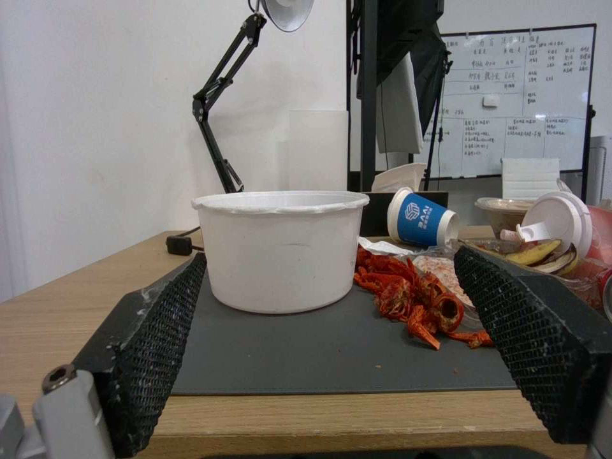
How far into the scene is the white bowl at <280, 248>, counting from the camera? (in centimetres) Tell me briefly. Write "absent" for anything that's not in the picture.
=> About 30.4 centimeters from the camera.
